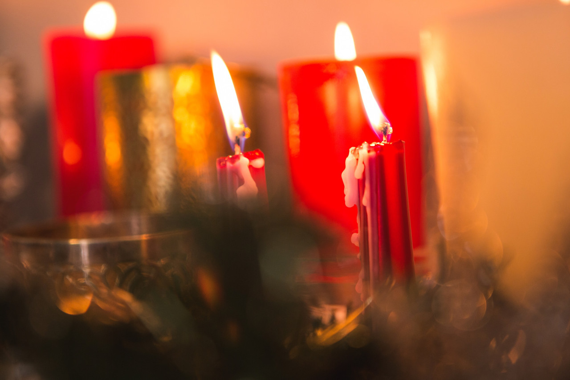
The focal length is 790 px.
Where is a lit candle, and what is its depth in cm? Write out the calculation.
Position in the image: (380, 201)
Endpoints: (357, 66), (386, 282)
Apparent size = √((386 - 357)² + (282 - 66)²) = 218 px
True size ≈ 5.9 cm
Depth = focal length × true size / apparent size = 790 × 5.9 / 218 = 21.4 cm
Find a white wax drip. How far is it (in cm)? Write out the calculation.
Position in the image: (352, 193)
Endpoints: (356, 148), (362, 300)
Apparent size = √((362 - 356)² + (300 - 148)²) = 152 px
True size ≈ 4.2 cm
Depth = focal length × true size / apparent size = 790 × 4.2 / 152 = 21.8 cm
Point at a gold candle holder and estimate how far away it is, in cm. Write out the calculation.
Position in the image: (164, 135)
Endpoints: (126, 208), (200, 62)
Apparent size = √((200 - 126)² + (208 - 62)²) = 164 px
True size ≈ 7.7 cm
Depth = focal length × true size / apparent size = 790 × 7.7 / 164 = 37.1 cm
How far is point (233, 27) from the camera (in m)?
0.454
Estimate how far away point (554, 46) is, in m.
0.265
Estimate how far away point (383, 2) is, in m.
0.406
